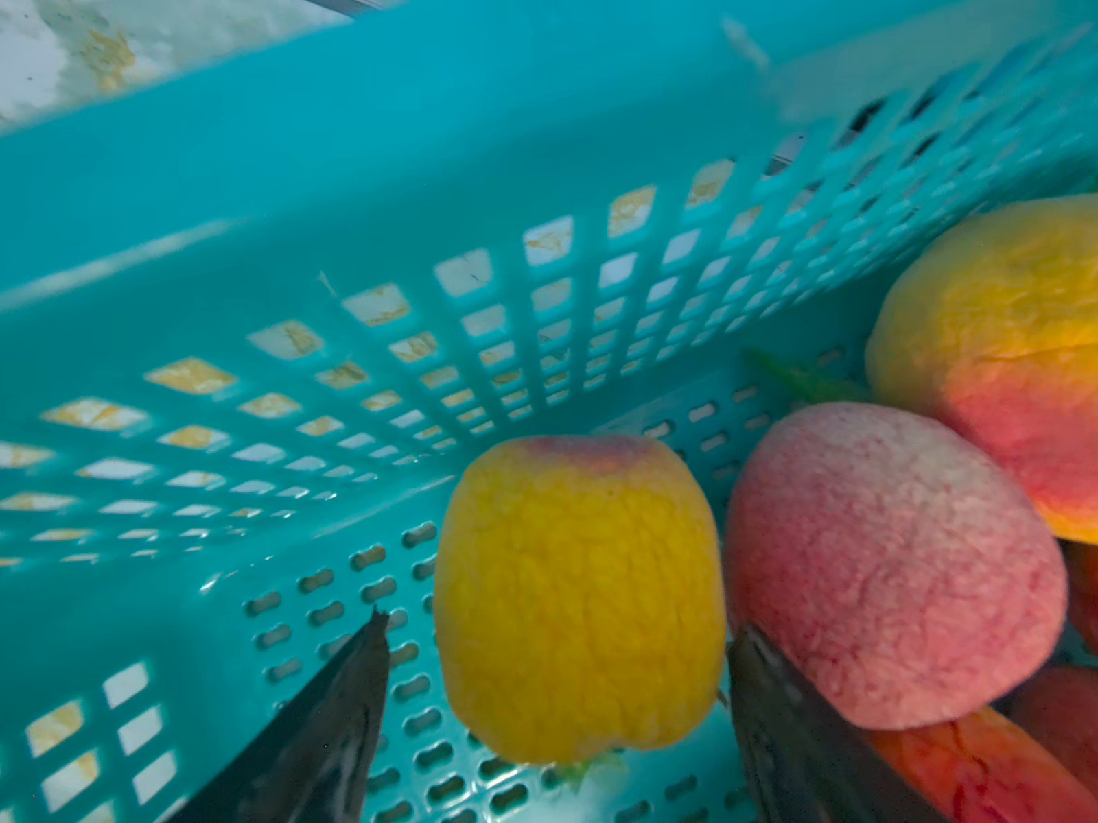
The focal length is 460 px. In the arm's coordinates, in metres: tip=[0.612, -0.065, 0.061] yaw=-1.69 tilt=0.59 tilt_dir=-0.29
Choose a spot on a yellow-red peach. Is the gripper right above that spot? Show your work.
Yellow-red peach: at (1046, 357)
Where the gripper would land: (551, 647)
Offset right in the picture ≈ 0.102 m
Offset up in the picture ≈ 0.055 m
Picture right, in the arm's axes = (cos(yaw), sin(yaw)) = (cos(-1.69), sin(-1.69)) = (-0.119, -0.993)
Picture up, in the arm's axes = (-sin(yaw), cos(yaw)) = (0.993, -0.119)
Move = offset right × picture right + offset up × picture up = 0.102 × (-0.119, -0.993) + 0.055 × (0.993, -0.119) = (0.042, -0.108) m
Target = tip + move = (0.612, -0.065) + (0.042, -0.108) = (0.654, -0.173) m
Length of the move = √(0.042² + (-0.108)²) = 0.116 m
Lined up (within 0.02 m)? 0.116 ≥ 0.02, so no
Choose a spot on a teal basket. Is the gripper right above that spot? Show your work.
Teal basket: at (298, 213)
Where the gripper would land: (551, 647)
Offset right in the picture ≈ -0.029 m
Offset up in the picture ≈ 0.059 m
Picture right, in the arm's axes = (cos(yaw), sin(yaw)) = (cos(-1.69), sin(-1.69)) = (-0.119, -0.993)
Picture up, in the arm's axes = (-sin(yaw), cos(yaw)) = (0.993, -0.119)
Move = offset right × picture right + offset up × picture up = -0.029 × (-0.119, -0.993) + 0.059 × (0.993, -0.119) = (0.062, 0.022) m
Target = tip + move = (0.612, -0.065) + (0.062, 0.022) = (0.674, -0.043) m
Length of the move = √(0.062² + 0.022²) = 0.066 m
Lined up (within 0.02 m)? 0.066 ≥ 0.02, so no
